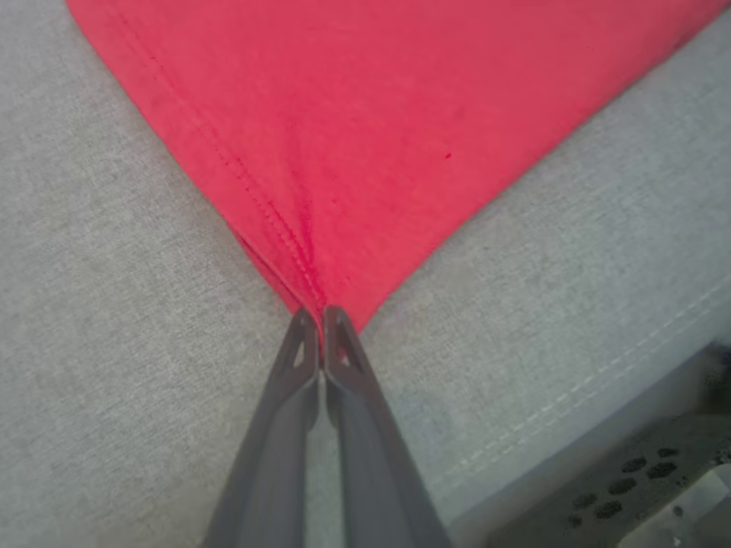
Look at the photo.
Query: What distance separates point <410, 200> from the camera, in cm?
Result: 12.5 cm
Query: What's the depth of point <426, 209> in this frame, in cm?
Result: 12.5 cm
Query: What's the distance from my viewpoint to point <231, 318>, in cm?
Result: 11.3 cm
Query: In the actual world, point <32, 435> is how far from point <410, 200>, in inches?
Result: 5.4 in
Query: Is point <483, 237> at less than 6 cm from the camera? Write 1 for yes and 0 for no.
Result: 0
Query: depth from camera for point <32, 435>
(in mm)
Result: 98 mm
